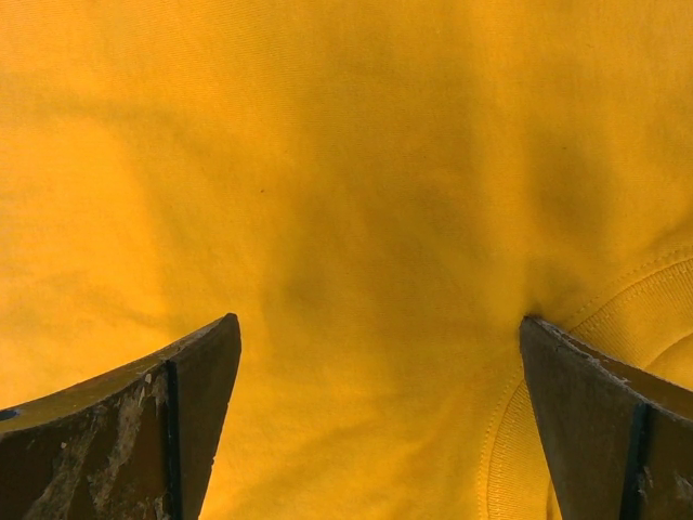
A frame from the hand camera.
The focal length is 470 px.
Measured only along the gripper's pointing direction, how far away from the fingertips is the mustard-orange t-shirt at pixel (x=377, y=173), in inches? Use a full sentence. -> To be level with the mustard-orange t-shirt at pixel (x=377, y=173), the gripper must still advance 1.5 in.
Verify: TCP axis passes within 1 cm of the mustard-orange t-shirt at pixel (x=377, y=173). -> no
